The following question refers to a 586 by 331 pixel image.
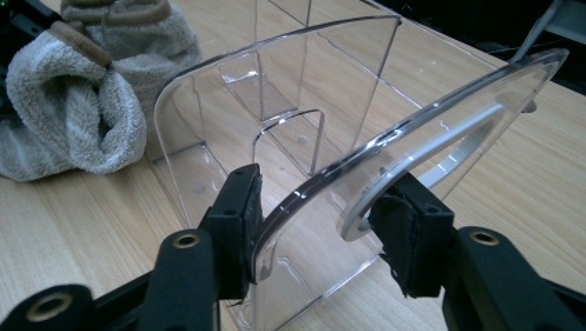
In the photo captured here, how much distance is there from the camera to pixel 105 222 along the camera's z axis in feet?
0.677

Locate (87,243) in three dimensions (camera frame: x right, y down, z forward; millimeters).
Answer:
(-134, 51, 196)

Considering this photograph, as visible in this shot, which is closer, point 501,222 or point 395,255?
point 395,255

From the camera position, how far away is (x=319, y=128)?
290 mm

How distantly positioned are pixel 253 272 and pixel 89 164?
0.174 m

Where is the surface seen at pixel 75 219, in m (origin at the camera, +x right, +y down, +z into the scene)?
(-0.150, 0.038, 0.206)

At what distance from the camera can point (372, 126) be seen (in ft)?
0.981

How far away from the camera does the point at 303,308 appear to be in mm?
182

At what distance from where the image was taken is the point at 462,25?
159.9 centimetres

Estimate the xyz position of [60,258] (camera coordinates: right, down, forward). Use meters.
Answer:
(-0.147, 0.059, 0.188)

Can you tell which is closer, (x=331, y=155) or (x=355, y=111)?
(x=331, y=155)

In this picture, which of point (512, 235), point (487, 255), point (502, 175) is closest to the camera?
point (487, 255)

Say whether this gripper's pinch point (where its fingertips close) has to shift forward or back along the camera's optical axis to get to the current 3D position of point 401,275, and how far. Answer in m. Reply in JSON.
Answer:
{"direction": "back", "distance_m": 0.032}

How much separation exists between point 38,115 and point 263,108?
0.568 ft

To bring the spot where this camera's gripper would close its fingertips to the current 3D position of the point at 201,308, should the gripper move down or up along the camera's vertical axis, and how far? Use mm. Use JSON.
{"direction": "down", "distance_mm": 18}

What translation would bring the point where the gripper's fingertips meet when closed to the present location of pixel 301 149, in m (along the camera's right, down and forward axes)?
(0.000, -0.020, 0.156)

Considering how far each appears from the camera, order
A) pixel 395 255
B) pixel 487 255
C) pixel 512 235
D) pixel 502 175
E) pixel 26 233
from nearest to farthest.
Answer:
1. pixel 487 255
2. pixel 395 255
3. pixel 26 233
4. pixel 512 235
5. pixel 502 175

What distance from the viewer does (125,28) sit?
0.224m

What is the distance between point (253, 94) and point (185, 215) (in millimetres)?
149

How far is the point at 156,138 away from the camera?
0.862 ft

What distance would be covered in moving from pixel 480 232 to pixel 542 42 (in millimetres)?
2195

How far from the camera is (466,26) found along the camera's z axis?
1.585 meters

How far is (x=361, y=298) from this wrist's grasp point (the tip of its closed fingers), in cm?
11.4

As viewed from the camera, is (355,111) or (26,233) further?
(355,111)

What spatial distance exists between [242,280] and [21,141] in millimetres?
221

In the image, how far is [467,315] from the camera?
64mm

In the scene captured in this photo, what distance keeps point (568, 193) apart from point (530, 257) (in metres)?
0.092
